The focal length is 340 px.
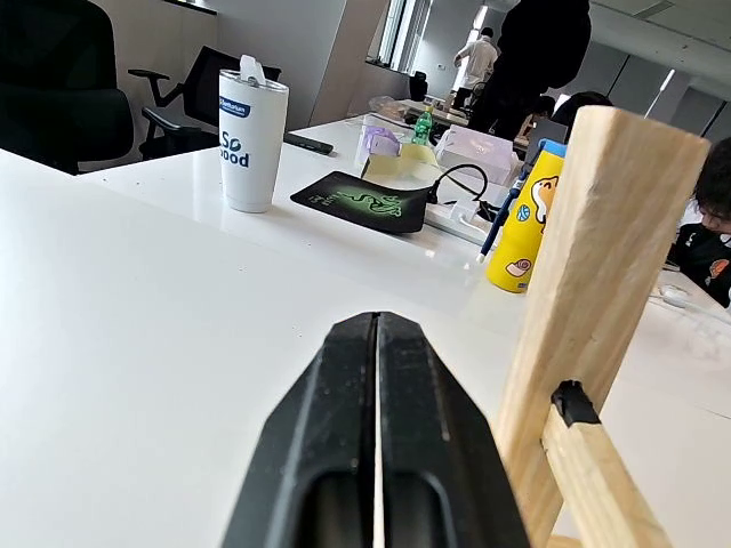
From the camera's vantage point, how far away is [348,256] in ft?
1.571

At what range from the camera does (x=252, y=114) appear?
0.424m

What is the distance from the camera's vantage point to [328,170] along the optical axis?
2.637 feet

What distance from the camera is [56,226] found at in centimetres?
35.2

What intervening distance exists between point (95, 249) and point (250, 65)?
0.266 metres

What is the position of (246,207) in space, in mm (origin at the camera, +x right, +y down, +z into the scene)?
(-182, -133, 497)

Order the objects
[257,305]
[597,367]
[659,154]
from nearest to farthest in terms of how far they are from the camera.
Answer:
[659,154] < [597,367] < [257,305]

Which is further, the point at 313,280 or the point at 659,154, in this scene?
the point at 313,280

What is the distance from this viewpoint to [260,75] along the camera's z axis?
418mm

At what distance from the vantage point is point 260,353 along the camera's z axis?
28.8 cm

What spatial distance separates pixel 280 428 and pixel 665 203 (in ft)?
0.349

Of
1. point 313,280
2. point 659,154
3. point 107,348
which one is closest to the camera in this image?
point 659,154

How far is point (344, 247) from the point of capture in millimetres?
500

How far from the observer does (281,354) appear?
0.293 meters

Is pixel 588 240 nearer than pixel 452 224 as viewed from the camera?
Yes

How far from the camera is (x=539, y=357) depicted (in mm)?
108

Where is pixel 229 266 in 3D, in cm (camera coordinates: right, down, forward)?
(-15.7, -3.6, 37.7)

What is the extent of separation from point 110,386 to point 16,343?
0.076 m

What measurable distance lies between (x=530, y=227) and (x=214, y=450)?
0.451 metres

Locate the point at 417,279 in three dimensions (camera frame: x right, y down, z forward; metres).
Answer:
(0.062, -0.028, 0.478)

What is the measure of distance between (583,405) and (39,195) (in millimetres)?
544

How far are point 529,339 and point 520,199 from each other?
0.431 metres

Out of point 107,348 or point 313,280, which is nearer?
point 107,348
